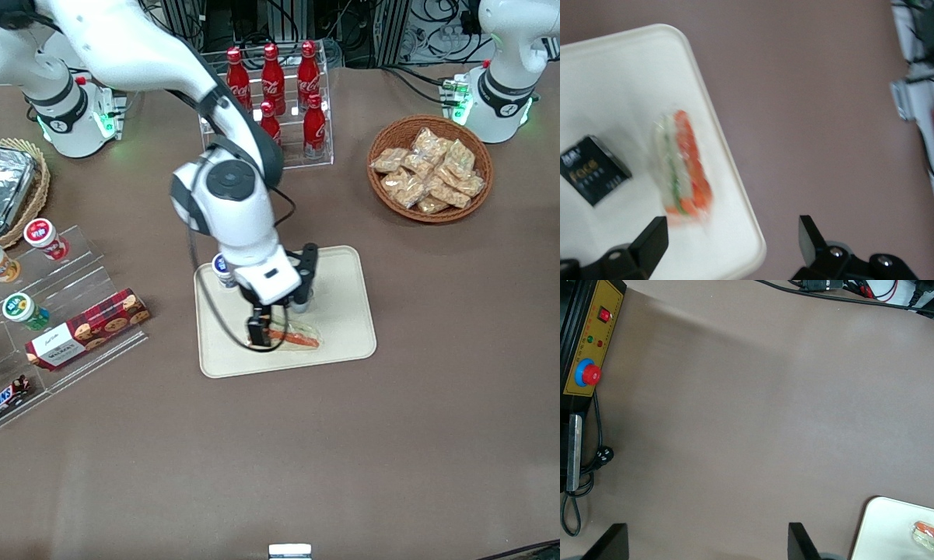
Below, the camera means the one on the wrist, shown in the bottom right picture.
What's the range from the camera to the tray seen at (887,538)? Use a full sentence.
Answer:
The distance from the camera to the tray seen at (887,538) is 602 millimeters.
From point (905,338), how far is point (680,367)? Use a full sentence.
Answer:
The Euclidean distance from point (905,338) to point (680,367) measures 479 millimeters.
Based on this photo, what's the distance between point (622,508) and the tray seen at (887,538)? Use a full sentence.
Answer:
The Euclidean distance from point (622,508) to the tray seen at (887,538) measures 582 millimeters.
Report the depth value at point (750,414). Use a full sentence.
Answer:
Point (750,414) has a depth from the camera of 582 millimeters.
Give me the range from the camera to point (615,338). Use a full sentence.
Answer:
The distance from the camera to point (615,338) is 557 millimeters.
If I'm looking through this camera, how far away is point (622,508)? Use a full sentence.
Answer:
Measured from the camera, point (622,508) is 575 millimeters away.
